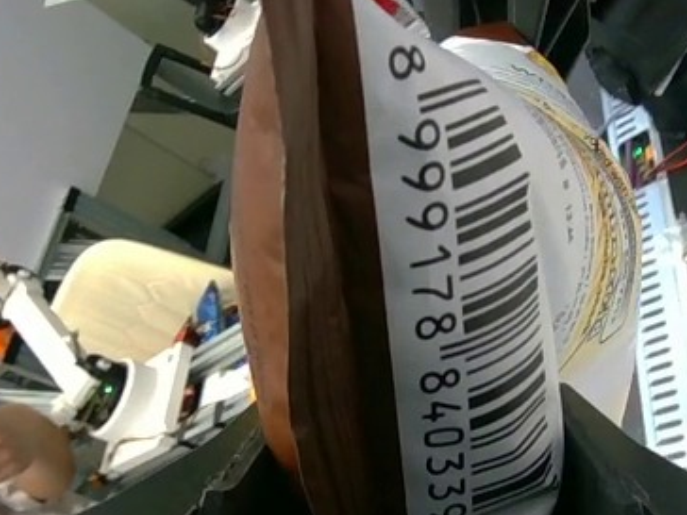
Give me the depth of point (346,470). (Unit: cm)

9.5 cm

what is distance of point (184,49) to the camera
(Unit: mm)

2714 mm

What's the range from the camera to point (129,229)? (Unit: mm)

2371 mm

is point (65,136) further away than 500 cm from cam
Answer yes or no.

no

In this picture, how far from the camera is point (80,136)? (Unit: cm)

240.4 cm

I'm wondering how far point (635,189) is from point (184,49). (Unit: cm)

237.1 cm

